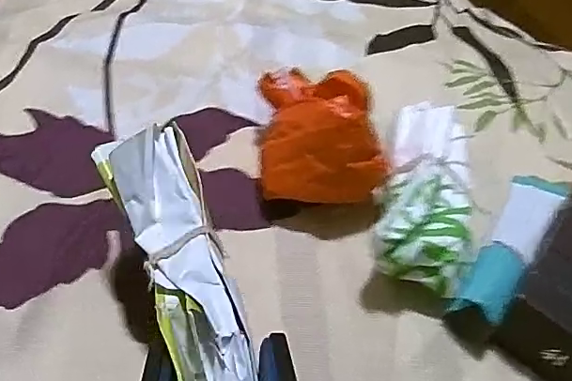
Operator: Measuring sideways from the teal-and-white pack, which edge of the frame, right or left, could a ruler reach in the shortest distance?
Robot: right
Operator: If a tool sweeps the teal-and-white pack leftward in the camera image, does the teal-and-white pack get closer to the bundled paper wrapper at pixel (184, 263)?
Robot: yes
Operator: Suppose you trimmed away the left half of the picture. Would most of the bundled paper wrapper at pixel (184, 263) remain?
Robot: no
